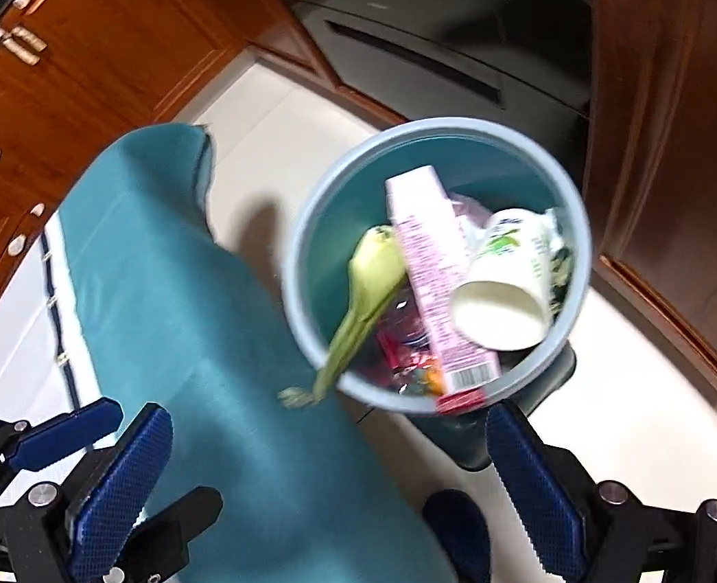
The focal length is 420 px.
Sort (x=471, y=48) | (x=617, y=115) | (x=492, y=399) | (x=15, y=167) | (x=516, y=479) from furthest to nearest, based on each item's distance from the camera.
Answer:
(x=15, y=167)
(x=471, y=48)
(x=617, y=115)
(x=492, y=399)
(x=516, y=479)

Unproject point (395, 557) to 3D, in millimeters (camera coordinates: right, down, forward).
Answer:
(26, 168, 229)

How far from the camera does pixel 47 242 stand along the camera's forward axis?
0.442 m

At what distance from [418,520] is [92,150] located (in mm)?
1255

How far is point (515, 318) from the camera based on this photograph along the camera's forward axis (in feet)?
0.892

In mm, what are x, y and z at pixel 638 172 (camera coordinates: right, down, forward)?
(263, -110, 318)

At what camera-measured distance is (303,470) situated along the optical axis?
0.783 ft

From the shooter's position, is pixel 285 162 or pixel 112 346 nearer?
pixel 112 346

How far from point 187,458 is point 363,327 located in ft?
0.548

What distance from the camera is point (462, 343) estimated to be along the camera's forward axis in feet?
1.034

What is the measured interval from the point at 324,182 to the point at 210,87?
1.065m

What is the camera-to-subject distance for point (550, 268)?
0.846ft

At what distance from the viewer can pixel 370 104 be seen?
803 millimetres

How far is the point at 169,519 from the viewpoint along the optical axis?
10.8 cm

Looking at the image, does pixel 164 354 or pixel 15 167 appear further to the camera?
pixel 15 167

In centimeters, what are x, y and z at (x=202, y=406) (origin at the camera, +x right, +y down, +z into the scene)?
(-10.3, 7.7, 26.0)

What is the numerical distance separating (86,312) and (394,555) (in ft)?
1.134

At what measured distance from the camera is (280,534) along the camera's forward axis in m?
0.212

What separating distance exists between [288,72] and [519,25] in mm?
996

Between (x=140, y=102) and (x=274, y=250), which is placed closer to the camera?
(x=274, y=250)

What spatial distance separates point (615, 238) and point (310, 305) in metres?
0.381

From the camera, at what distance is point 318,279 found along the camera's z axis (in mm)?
359

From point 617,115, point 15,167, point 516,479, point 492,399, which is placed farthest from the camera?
point 15,167
